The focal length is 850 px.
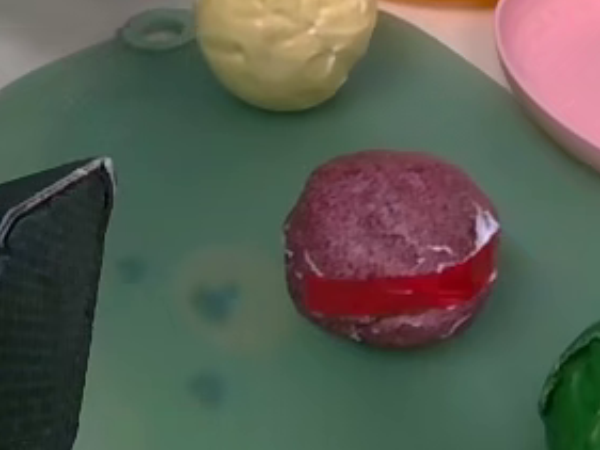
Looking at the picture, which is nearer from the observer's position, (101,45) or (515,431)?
(515,431)

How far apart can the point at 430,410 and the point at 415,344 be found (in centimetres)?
1.9

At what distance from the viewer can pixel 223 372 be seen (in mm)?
252

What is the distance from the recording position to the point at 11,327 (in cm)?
7.2

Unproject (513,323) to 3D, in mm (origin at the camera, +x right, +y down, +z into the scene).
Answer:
(66, 30, 263)

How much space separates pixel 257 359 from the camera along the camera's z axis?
255 mm

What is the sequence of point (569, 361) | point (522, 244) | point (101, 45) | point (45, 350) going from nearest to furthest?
1. point (45, 350)
2. point (569, 361)
3. point (522, 244)
4. point (101, 45)

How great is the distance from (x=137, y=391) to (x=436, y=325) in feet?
0.28

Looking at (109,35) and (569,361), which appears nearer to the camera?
(569,361)

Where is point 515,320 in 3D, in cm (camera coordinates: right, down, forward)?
(6.7, 2.9, 26.4)

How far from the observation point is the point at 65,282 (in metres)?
0.09

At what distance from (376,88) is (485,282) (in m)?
0.14

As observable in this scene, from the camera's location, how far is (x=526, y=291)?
27.2cm

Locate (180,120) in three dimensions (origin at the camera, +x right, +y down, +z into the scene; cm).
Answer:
(-4.7, -4.2, 33.4)

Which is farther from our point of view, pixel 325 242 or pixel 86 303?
pixel 325 242

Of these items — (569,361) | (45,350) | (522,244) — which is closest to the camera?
(45,350)

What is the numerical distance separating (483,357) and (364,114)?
0.400 feet

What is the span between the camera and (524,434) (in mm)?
236

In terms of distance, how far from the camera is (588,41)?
1.222ft

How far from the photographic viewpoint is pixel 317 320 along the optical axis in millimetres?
241

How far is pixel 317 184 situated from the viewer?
242mm

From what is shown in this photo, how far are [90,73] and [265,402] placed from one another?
17.8cm

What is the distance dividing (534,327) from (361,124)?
112 mm
